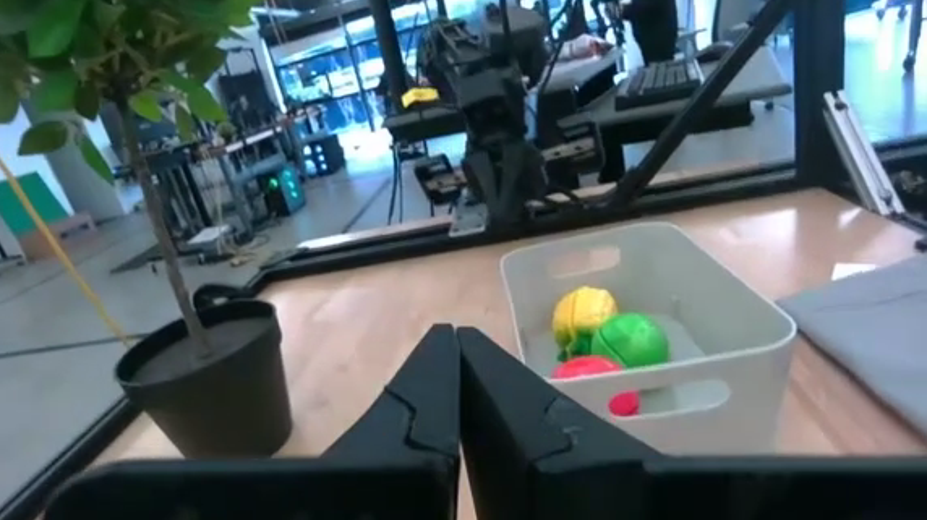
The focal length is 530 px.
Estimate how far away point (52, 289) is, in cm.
465.5
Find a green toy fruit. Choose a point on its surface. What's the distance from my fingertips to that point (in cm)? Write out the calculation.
Where the fingertips would meet: at (461, 354), depth ≈ 11.0 cm
Green toy fruit: at (629, 339), depth ≈ 34.3 cm
Forward = object depth − fingertip depth = 34.3 − 11.0 = 23.3 cm
Right of the fingertips ≈ 13.2 cm
Down from the fingertips ≈ 3.1 cm
Total distance = √(forward² + right² + down²) = √(23.3² + 13.2² + 3.1²) = 27.0 cm
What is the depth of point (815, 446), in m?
0.280
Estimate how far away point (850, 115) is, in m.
0.555
